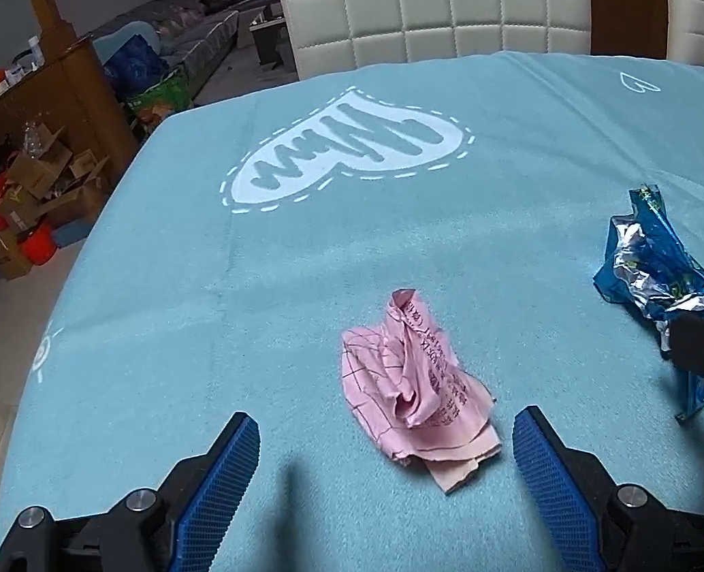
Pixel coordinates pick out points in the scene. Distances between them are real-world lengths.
### How far is the spot at column 538, row 308 away from the spot at column 429, row 366?
2.8 in

### What is the distance between the camera and the spot at column 247, row 13?
139.8 in

### For the log: distance between the spot at column 299, row 307 and the spot at column 84, row 229?
82.4 in

### Please compute the straight-line distance between the spot at column 219, row 210 and the spot at column 96, row 239.
4.3 in

### Judging by depth only, is the spot at column 84, row 229 nearer to the viewer than the spot at column 299, row 307?
no

### Is it more than 5.9 in from the camera to the spot at column 96, row 239?
yes

### the depth at the spot at column 538, row 308?
6.2 in

### From this vantage point, how far off is the spot at column 429, row 366?
4.4 in

